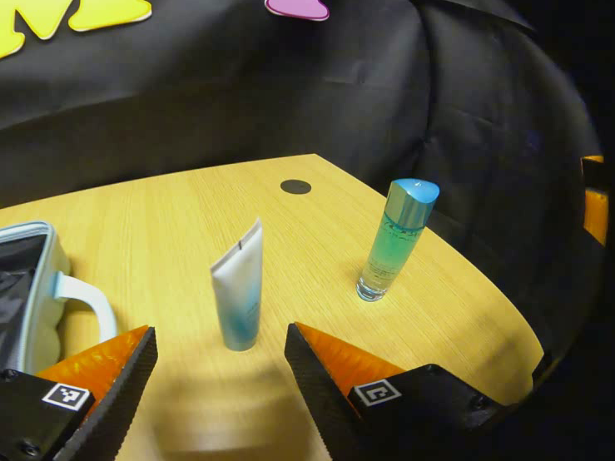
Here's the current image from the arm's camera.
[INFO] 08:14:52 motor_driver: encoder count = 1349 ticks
Q: Find which of point (442, 234) and point (202, 197) lies farther from the camera.
A: point (442, 234)
Q: Is it point (314, 296) or the worktop seen at (192, 208) that's farther from the camera?
A: worktop seen at (192, 208)
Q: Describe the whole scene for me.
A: A gripper with black and orange fingers reaches over a light wood surface with a few items standing on it. Black sheeting hangs behind it, with bright yellow and pink shapes near the top. Part of a pale container with a handle shows at the left edge.
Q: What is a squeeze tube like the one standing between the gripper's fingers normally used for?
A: It is normally used to hold a cream or gel that is squeezed out when needed.
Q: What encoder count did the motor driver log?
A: 1349 ticks
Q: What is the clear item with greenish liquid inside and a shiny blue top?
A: A small bottle
